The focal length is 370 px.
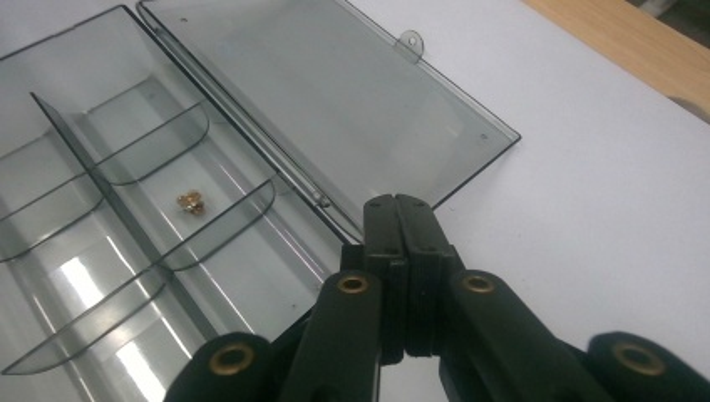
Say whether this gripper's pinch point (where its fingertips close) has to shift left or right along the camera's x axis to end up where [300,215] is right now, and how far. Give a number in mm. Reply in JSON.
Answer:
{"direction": "left", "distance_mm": 37}

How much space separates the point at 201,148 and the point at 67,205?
7.0 centimetres

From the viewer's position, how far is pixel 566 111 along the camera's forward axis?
22.4 centimetres

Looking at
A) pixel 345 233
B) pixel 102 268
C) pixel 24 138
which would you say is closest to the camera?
pixel 345 233

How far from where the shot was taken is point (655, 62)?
27.1 cm

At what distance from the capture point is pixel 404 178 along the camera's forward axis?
19.9 centimetres

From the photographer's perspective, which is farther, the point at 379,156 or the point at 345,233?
the point at 379,156

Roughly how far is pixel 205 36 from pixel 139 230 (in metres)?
0.137

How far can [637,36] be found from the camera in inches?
11.12

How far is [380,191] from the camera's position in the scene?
0.640 feet

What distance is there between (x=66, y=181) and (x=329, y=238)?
5.54 inches

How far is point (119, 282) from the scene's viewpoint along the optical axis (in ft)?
0.549

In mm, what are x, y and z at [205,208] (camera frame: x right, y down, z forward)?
(-76, 4, 184)

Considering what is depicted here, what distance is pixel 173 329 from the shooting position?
0.161 m

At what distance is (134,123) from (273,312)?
0.135 m

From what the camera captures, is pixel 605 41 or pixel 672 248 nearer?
pixel 672 248

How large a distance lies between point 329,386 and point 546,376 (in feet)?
0.096

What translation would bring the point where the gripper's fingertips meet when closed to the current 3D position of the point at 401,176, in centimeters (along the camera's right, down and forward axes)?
(1.6, -2.0, 8.7)

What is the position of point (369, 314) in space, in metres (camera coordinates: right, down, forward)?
(0.002, 0.019, 0.061)

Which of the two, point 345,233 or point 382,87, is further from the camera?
point 382,87

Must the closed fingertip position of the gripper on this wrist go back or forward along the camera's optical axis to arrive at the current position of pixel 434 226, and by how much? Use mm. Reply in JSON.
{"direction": "back", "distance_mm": 26}

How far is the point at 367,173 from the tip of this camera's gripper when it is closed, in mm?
90

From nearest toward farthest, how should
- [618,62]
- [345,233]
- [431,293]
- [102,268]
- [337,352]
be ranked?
[337,352] < [431,293] < [345,233] < [102,268] < [618,62]

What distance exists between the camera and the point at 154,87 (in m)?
0.215

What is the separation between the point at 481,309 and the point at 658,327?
0.555 ft

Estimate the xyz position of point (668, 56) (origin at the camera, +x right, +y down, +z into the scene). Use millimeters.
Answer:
(239, -110, 275)

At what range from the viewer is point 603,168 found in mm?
208
